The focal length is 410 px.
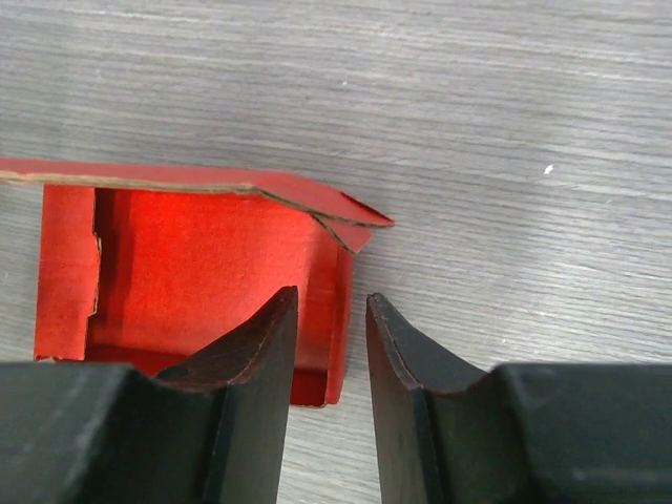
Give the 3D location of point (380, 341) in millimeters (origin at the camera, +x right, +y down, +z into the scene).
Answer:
(10, 21, 97)

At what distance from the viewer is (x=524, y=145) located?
168 mm

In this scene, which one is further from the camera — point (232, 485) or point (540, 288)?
point (540, 288)

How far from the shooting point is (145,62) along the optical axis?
0.628ft

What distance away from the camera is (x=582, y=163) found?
165mm

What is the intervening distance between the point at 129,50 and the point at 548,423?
22.5 cm

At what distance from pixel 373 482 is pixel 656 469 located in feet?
0.572

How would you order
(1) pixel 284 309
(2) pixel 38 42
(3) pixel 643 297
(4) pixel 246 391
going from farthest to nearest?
(2) pixel 38 42, (3) pixel 643 297, (1) pixel 284 309, (4) pixel 246 391

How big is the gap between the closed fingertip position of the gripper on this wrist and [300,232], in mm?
44

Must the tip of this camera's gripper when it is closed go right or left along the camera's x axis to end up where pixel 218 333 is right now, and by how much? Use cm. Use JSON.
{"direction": "left", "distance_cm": 5.2}

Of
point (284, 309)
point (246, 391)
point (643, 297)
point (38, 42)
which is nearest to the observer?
point (246, 391)

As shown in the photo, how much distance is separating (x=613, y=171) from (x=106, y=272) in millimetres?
227

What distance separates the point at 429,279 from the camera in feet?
0.574

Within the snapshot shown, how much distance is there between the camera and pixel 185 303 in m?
0.190

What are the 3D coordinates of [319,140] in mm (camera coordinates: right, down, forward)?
(-8, -49, 180)

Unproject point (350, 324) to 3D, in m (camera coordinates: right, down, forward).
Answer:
(0.005, 0.032, 0.180)

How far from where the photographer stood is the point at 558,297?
0.167m

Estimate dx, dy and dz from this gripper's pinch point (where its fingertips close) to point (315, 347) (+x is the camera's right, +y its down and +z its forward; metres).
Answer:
(-0.007, 0.024, 0.031)

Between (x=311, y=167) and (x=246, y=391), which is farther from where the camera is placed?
(x=311, y=167)

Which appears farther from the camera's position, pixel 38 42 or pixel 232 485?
pixel 38 42

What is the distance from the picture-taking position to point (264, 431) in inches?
3.11

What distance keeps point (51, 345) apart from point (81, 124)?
10.5 cm

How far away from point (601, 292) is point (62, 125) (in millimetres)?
256

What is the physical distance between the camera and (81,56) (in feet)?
0.644

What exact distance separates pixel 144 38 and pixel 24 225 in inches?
4.33

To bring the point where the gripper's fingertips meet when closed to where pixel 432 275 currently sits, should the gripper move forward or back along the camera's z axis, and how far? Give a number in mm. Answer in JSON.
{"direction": "forward", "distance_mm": 25}

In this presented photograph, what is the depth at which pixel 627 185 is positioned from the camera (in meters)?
0.162
